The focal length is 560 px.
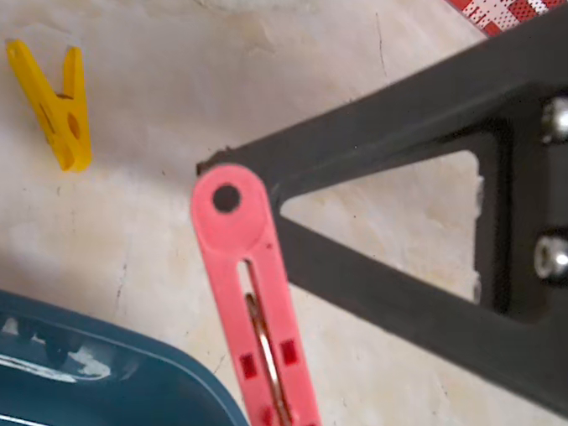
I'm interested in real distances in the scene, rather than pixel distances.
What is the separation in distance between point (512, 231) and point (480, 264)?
10 millimetres

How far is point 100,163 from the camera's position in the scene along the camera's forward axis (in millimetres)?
256

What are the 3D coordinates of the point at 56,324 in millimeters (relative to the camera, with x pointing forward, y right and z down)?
(150, -62, 29)

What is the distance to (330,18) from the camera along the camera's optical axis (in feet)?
1.490

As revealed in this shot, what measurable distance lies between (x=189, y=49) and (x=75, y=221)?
13.0cm

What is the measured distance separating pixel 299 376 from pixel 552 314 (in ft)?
0.133

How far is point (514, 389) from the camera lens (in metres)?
0.087

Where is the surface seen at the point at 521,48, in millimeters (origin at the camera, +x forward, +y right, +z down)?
(93, 37, -24)

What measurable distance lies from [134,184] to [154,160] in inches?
0.74

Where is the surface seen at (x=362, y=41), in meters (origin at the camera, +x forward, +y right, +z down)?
(0.479, 0.064, -0.131)

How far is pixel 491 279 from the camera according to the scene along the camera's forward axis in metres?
0.106

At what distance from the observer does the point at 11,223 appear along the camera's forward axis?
0.714 ft

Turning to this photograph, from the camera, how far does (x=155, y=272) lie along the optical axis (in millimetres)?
256

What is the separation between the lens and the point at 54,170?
23.9 cm

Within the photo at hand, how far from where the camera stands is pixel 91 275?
0.234 metres

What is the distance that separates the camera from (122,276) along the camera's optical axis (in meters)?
0.244
